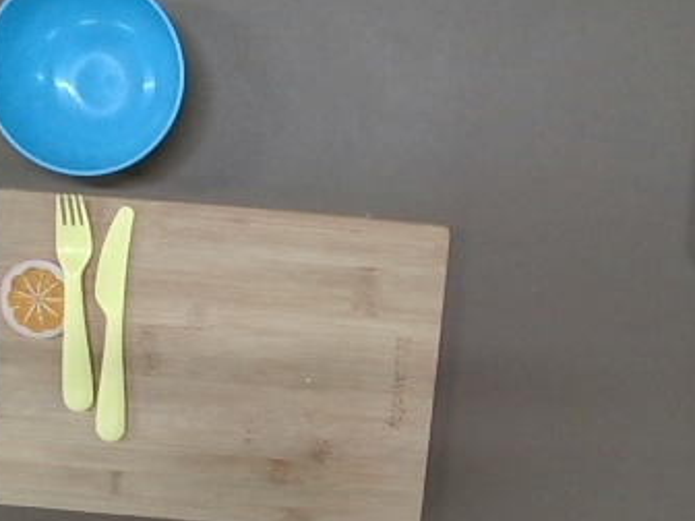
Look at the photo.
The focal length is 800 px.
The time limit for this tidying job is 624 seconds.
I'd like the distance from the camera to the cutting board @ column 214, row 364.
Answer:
589 millimeters
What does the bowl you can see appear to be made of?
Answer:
It looks like it is made of smooth, shiny plastic.
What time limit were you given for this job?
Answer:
The time limit I was given is 624 seconds.
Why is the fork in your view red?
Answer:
The fork isn't red; it is pale yellow.
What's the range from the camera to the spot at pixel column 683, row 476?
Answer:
617 millimeters
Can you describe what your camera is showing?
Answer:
A wooden board holding a pale yellow fork and knife and a round orange-slice item lies on a grey-brown surface, with a blue bowl beside it.
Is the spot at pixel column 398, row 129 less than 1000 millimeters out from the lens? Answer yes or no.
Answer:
yes
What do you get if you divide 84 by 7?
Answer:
Dividing 84 by 7 gives 12.
